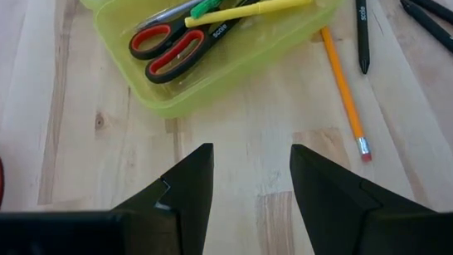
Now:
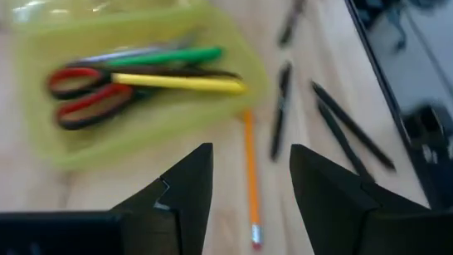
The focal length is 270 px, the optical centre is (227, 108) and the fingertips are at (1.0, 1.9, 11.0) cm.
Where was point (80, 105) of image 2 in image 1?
[166, 59]
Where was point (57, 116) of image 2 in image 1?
[150, 73]
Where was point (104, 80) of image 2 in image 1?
[180, 33]
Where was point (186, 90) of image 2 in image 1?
[253, 17]
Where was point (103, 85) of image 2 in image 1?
[180, 37]
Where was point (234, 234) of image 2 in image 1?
[340, 150]
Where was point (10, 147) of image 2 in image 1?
[120, 108]
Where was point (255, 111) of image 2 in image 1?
[332, 30]
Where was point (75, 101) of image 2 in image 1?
[162, 57]
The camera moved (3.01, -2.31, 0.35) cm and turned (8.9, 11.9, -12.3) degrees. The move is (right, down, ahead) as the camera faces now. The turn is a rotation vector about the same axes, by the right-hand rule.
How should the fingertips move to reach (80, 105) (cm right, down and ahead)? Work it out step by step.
Match in image 1: (166, 59)
Lens distortion: small
With the camera's turn undone = (166, 59) rotated by (-8.9, -11.9, 12.3) degrees = (114, 81)
Parallax in x = 114 - 80 = 34 px
Pixels from centre = 114 - 227 = -113 px
Depth = (focal length * move right - pixels from centre * move ahead) / parallax = (270 * 3.01 - (-113) * 0.35) / 34 = (812.7 - (-39.55)) / 34 = 852.25 / 34 = 25.1 cm
Right of the camera ~ -13.9 cm
Down from the camera ~ -0.2 cm
Offset = (right, down, depth) - fingertips = (-13.9, -0.2, 25.1) - (1.0, 1.9, 11.0) = (-14.9, -2.1, 14.1) cm
Between the fingers? no
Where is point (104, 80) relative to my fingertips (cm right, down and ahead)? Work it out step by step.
Match in image 1: (180, 33)
Lens distortion: small
With the camera's turn undone = (180, 33) rotated by (-8.9, -11.9, 12.3) degrees = (136, 59)
Parallax in x = 136 - 104 = 32 px
Pixels from centre = 136 - 227 = -91 px
Depth = (focal length * move right - pixels from centre * move ahead) / parallax = (270 * 3.01 - (-91) * 0.35) / 32 = (812.7 - (-31.85)) / 32 = 844.55 / 32 = 26.4 cm
Right of the camera = (x - centre x) * depth / focal length = (104 - 227) * 26.4 / 270 = -12.0 cm
Down from the camera = (y - centre y) * depth / focal length = (80 - 108) * 26.4 / 270 = -2.7 cm
Offset = (right, down, depth) - fingertips = (-12.0, -2.7, 26.4) - (1.0, 1.9, 11.0) = (-13.0, -4.6, 15.4) cm
Between the fingers? no
